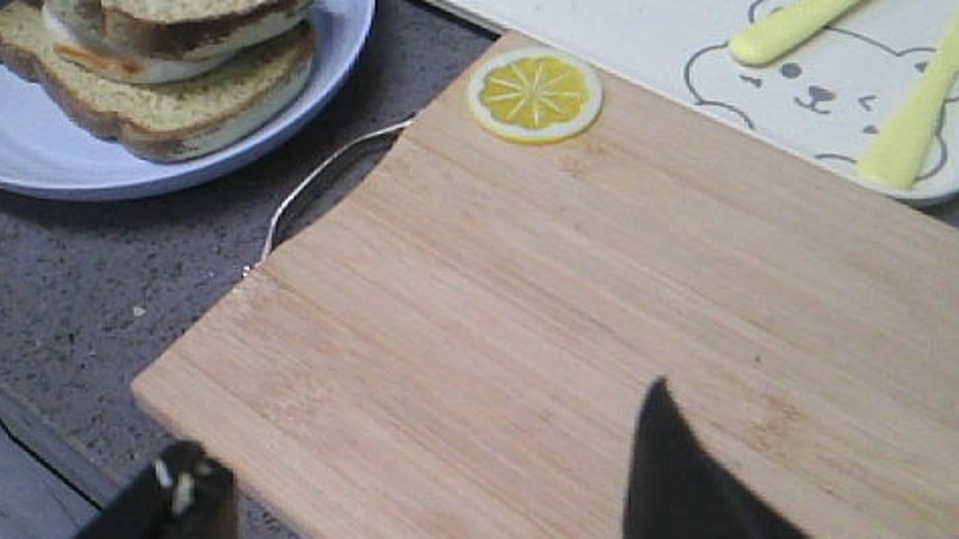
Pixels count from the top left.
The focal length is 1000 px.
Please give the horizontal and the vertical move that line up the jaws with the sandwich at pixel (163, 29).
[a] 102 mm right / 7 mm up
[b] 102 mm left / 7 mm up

b

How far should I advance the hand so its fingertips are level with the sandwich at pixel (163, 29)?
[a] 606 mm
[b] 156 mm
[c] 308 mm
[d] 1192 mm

c

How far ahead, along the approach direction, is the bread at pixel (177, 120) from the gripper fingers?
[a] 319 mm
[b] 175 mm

a

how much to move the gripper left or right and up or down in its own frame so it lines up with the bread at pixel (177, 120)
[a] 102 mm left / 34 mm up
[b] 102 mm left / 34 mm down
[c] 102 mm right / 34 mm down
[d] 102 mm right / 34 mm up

b

